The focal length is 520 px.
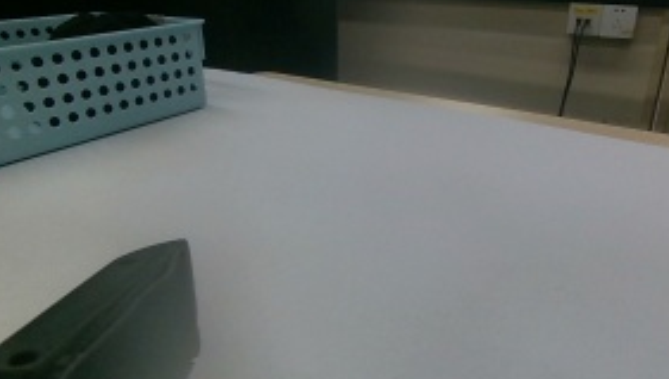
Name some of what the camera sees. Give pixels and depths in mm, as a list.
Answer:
- basket [34,82]: 420 mm

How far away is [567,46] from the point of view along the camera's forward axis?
138.8cm

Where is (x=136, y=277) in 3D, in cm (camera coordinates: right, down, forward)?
(-2.9, 1.3, 7.9)

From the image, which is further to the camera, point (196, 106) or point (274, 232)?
point (196, 106)

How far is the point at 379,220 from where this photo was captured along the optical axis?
0.31 metres

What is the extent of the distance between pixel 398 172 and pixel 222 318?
17.8 centimetres

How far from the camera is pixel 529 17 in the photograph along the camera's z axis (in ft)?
4.68

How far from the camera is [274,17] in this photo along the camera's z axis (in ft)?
4.33

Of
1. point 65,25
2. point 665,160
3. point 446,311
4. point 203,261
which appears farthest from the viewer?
point 65,25

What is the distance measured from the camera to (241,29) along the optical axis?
1.25 meters

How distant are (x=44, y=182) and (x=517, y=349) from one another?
341 millimetres

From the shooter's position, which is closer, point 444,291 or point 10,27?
point 444,291

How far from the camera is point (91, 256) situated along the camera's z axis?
0.29 metres

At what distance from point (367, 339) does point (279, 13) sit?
1.23 metres

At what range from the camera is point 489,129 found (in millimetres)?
441

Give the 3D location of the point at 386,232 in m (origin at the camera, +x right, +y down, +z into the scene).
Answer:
(0.030, 0.025, 0.293)

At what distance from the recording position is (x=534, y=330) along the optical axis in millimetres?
209

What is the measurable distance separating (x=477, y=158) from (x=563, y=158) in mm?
64
